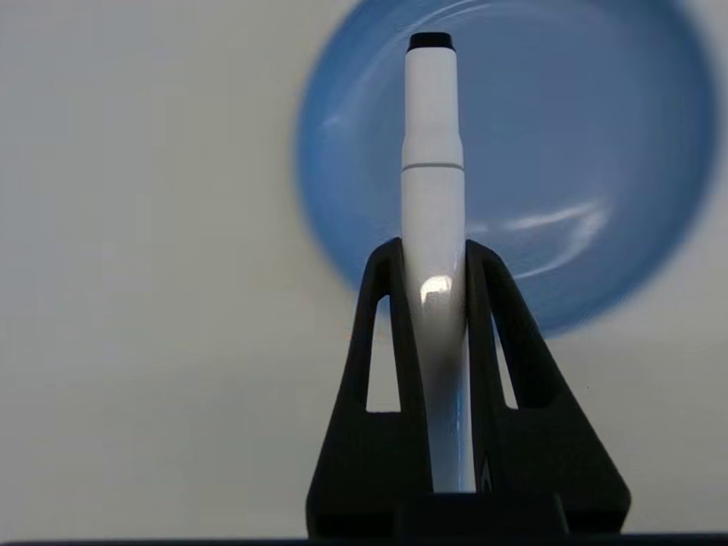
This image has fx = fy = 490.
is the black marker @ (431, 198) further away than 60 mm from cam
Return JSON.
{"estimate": true}

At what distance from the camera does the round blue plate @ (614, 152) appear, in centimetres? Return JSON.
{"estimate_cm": 22.8}

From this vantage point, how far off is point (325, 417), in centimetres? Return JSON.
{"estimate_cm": 26.6}

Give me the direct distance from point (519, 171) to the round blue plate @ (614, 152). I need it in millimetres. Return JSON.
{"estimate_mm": 46}

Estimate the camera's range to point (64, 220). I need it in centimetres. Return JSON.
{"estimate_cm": 34.4}

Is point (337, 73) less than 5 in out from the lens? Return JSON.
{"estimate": false}

